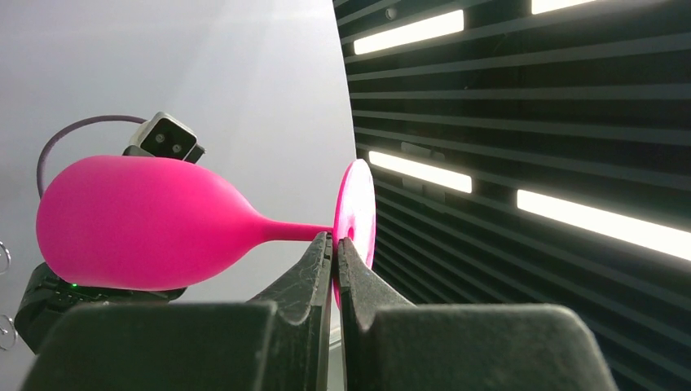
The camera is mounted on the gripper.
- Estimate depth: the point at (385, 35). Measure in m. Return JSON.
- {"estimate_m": 2.48}
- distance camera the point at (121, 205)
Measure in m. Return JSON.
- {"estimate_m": 0.13}
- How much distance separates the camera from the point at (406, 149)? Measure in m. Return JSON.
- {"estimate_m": 2.73}
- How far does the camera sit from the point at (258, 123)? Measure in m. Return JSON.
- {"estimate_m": 0.70}
